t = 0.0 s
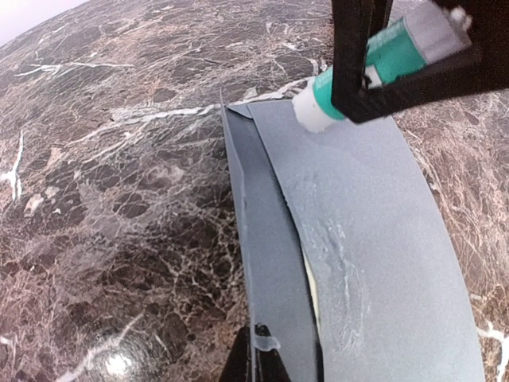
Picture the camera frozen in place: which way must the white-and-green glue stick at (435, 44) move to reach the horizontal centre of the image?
Left.
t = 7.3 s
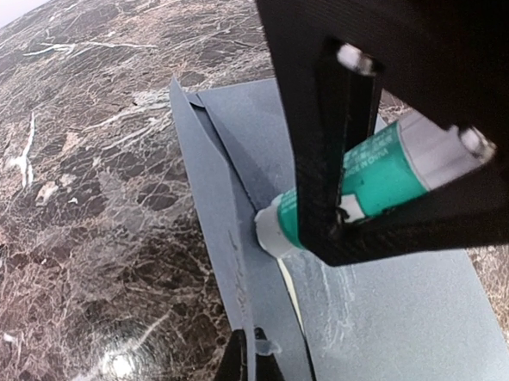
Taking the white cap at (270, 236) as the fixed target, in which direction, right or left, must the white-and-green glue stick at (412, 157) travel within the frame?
Left.
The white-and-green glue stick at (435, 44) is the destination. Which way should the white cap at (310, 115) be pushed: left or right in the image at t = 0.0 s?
Right.
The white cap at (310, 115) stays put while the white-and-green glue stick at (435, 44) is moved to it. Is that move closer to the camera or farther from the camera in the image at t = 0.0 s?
Farther.
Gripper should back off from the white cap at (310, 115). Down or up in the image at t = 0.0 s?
Down.
